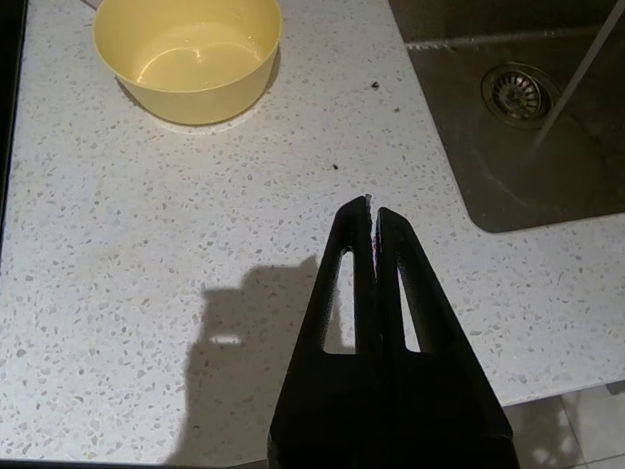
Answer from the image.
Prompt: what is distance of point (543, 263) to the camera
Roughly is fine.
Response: It's roughly 280 mm from the lens.

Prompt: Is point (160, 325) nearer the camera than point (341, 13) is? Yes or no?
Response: Yes.

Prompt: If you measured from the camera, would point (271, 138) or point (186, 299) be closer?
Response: Point (186, 299) is the nearer one.

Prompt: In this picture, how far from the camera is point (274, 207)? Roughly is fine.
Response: About 294 mm.

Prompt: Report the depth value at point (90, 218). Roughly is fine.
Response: Its depth is about 286 mm.

